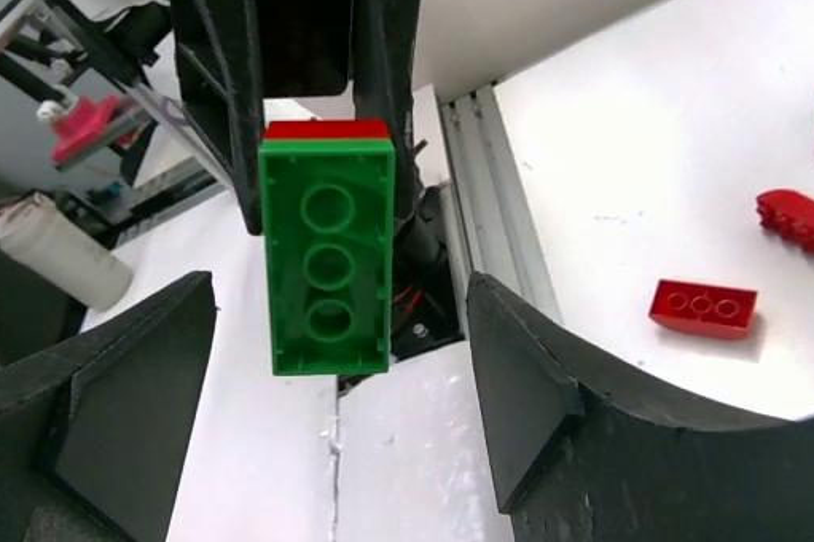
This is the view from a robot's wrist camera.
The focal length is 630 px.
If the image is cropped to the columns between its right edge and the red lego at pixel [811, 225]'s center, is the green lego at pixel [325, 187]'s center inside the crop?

No.

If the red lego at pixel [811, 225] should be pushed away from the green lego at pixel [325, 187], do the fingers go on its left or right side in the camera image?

Left.

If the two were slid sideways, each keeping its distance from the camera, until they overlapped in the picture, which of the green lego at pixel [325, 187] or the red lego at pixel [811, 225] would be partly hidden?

The red lego.

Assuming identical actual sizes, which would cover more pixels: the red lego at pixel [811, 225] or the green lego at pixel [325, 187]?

The green lego.

